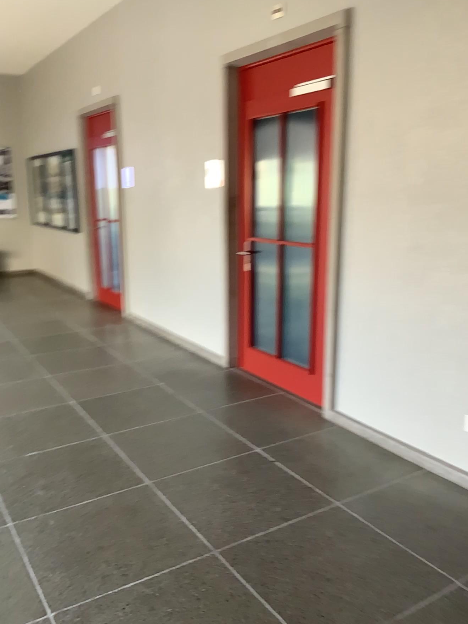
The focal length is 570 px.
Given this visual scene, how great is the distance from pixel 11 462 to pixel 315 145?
8.64 feet

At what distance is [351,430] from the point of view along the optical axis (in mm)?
3512

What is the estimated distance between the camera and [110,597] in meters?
2.10

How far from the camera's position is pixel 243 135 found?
4.36m

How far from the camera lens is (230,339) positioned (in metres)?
4.74

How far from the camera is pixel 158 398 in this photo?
4088mm

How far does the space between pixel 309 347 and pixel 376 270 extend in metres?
0.80

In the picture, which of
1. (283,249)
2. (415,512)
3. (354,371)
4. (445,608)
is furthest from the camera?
(283,249)

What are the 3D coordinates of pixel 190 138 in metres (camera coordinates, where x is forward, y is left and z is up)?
(4.92, 0.38, 1.51)

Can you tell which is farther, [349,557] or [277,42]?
[277,42]

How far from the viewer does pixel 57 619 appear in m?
2.00

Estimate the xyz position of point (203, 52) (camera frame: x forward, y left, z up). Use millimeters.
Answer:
(4624, 249, 2103)

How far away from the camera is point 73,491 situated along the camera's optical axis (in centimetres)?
283

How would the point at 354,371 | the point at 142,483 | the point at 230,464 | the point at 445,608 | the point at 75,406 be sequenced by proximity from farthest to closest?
1. the point at 75,406
2. the point at 354,371
3. the point at 230,464
4. the point at 142,483
5. the point at 445,608

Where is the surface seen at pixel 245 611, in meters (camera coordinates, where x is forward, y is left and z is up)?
(2.03, -0.04, -1.07)

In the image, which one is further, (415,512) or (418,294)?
(418,294)

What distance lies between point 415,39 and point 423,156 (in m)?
0.58

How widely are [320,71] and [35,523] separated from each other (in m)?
3.04

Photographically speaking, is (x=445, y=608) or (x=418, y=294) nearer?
(x=445, y=608)

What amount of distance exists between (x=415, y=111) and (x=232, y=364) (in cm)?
252

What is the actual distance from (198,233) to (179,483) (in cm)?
260

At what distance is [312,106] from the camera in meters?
3.66

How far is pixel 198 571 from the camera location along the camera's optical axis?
224cm
